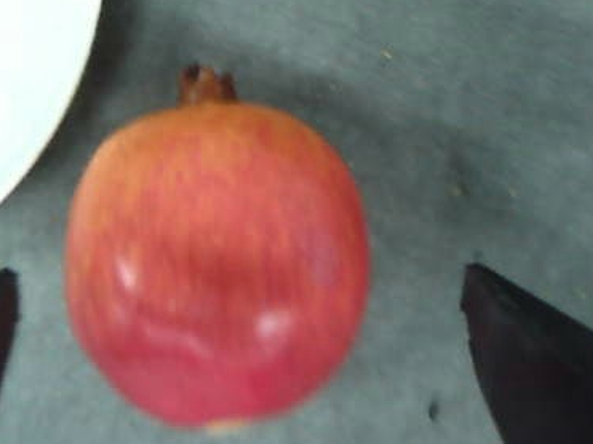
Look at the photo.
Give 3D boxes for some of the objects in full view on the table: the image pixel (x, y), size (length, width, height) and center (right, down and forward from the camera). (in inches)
1. red pomegranate: [218, 257], [2.8, 2.8, 2.9], [-0.7, 0.3, 7.4] in

